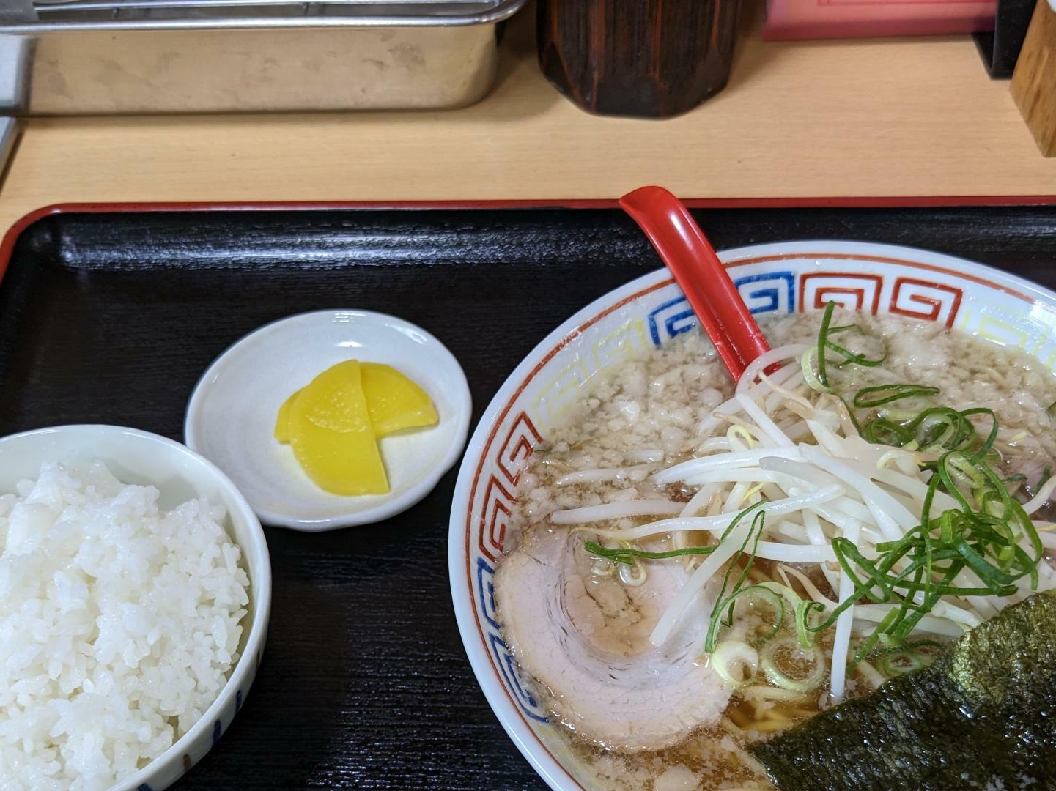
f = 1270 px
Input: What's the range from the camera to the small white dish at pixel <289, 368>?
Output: 404 millimetres
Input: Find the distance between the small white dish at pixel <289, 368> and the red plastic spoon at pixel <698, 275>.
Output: 133 millimetres
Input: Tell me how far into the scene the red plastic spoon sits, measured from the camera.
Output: 368 millimetres
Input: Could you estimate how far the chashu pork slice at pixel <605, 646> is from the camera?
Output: 325 millimetres
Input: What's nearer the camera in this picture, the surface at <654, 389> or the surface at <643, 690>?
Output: the surface at <643, 690>
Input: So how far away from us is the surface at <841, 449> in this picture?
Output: 333 millimetres
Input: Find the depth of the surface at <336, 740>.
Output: 333 millimetres
